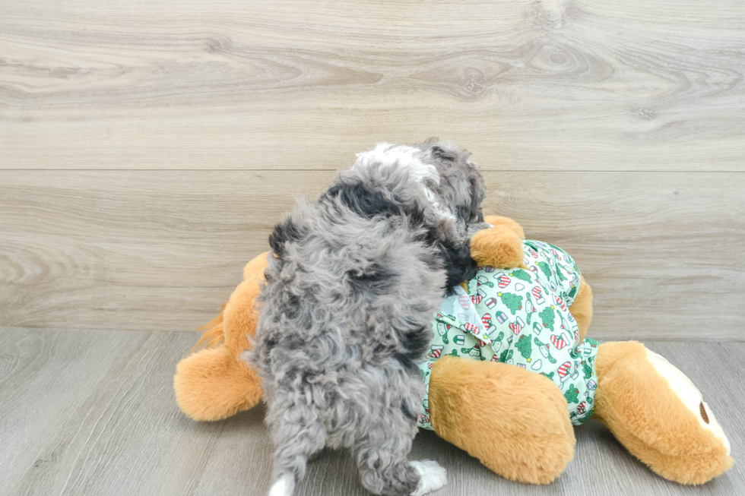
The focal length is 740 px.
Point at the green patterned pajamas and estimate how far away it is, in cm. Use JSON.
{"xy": [521, 326], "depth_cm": 70.6}
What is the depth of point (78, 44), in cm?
88.0
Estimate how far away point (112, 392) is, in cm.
86.3
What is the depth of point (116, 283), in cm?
97.4
